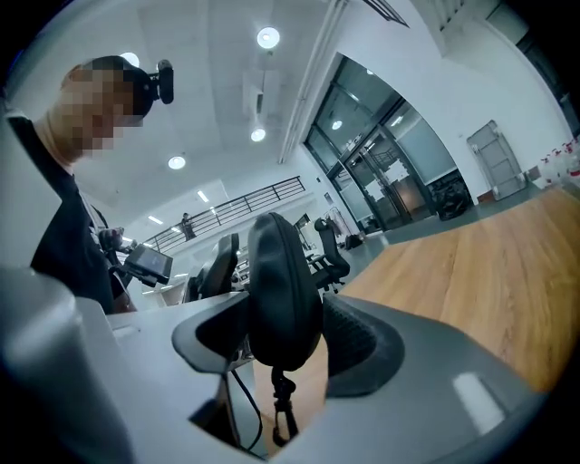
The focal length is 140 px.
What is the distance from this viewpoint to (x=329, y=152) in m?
4.275

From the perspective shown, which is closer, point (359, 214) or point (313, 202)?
point (359, 214)

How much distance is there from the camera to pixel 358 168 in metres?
3.537

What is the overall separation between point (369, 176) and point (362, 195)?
651mm

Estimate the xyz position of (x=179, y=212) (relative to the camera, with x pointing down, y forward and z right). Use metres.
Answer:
(-0.639, 4.883, -4.513)

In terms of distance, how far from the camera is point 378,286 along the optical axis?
475mm

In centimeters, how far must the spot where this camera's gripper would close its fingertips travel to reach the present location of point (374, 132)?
405.6

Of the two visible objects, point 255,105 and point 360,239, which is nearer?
point 255,105

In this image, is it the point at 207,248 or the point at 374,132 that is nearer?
the point at 374,132

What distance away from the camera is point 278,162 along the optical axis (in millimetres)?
5777

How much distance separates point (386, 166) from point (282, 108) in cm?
376.7

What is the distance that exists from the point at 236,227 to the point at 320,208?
3321mm

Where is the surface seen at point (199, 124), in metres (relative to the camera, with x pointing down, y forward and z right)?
(-3.264, 3.274, -2.761)

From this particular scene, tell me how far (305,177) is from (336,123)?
2389 mm

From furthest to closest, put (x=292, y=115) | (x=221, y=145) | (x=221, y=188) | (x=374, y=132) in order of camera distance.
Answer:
(x=221, y=188) > (x=221, y=145) > (x=292, y=115) > (x=374, y=132)

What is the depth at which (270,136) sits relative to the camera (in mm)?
4797

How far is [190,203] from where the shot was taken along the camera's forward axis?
5.024m

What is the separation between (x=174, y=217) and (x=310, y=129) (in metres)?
6.454

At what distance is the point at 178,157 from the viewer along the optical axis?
318.2cm

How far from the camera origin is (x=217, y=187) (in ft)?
17.261

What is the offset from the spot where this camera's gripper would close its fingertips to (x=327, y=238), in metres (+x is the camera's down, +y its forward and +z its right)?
(0.090, 1.603, 0.526)

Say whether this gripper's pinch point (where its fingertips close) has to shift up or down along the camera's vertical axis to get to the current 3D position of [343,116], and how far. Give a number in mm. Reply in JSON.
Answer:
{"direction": "up", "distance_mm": 3242}

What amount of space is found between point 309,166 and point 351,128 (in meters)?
2.103

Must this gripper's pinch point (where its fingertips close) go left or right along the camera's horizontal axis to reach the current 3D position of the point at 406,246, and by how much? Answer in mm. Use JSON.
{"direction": "right", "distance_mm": 671}

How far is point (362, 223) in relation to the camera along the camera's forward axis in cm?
433.9

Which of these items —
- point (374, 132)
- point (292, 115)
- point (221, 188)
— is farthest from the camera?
point (221, 188)

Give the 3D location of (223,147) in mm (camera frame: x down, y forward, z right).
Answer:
(-3040, 4462, -2407)
